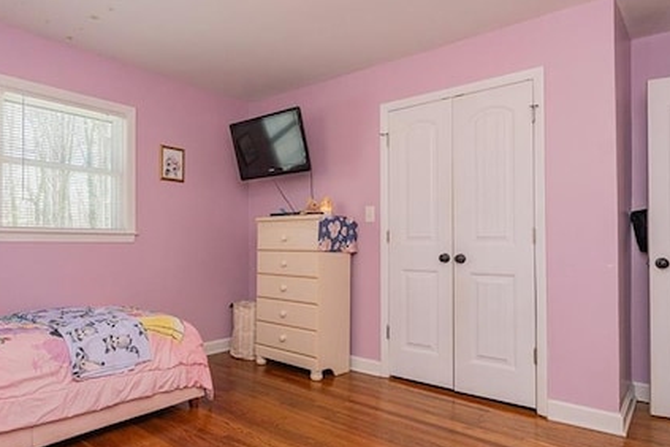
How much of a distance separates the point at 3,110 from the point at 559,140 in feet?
11.4

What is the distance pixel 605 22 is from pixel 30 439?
3.65 metres

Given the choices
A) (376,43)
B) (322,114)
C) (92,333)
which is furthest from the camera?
(322,114)

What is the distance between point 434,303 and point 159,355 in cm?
188

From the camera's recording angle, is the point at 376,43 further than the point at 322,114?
No

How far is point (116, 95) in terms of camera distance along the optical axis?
342 centimetres

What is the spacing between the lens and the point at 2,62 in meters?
2.78

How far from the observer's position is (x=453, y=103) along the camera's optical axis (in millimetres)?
3283

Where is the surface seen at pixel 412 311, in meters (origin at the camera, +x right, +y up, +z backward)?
(0.55, -0.64, -3.44)

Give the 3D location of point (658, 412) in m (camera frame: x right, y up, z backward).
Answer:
(1.88, -1.12, -2.92)

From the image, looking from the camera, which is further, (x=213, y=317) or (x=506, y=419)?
(x=213, y=317)

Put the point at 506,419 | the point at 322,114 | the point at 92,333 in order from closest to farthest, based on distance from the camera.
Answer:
the point at 92,333 → the point at 506,419 → the point at 322,114

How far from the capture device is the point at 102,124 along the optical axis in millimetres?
3425

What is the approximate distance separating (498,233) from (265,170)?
1.94 meters

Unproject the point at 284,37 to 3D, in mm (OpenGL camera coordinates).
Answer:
(-351, 1248, -3131)

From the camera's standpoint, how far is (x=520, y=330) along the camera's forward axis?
2.99 metres

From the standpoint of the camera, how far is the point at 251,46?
3.26 meters

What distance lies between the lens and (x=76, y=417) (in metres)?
2.18

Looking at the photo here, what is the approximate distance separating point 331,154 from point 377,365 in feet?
5.69

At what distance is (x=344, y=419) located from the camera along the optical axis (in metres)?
2.66

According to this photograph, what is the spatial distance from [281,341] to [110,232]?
1.56m

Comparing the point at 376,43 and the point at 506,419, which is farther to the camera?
the point at 376,43

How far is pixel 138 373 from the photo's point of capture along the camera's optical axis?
95.3 inches
